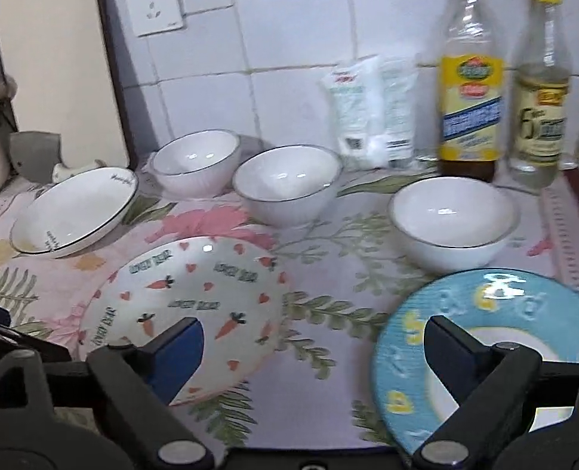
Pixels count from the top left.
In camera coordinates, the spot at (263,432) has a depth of 31.0 centimeters.
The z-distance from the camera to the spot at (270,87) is 58.7 centimeters.
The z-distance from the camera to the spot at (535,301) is 33.4 centimeters.
